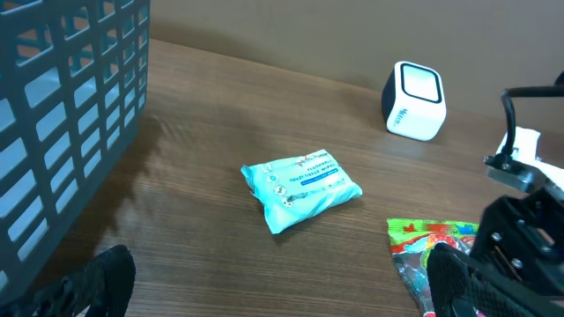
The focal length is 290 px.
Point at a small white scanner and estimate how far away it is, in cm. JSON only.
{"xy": [414, 106], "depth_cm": 45.7}
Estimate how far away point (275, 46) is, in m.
0.567
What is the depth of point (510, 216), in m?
0.206
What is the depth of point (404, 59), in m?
0.571
